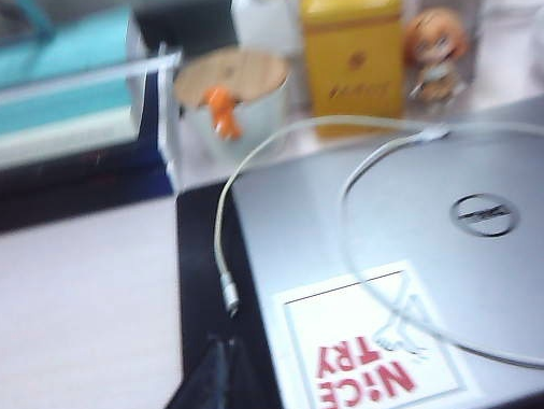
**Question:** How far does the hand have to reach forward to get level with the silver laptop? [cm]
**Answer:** 15.3 cm

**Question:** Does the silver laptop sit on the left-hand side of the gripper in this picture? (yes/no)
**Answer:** No

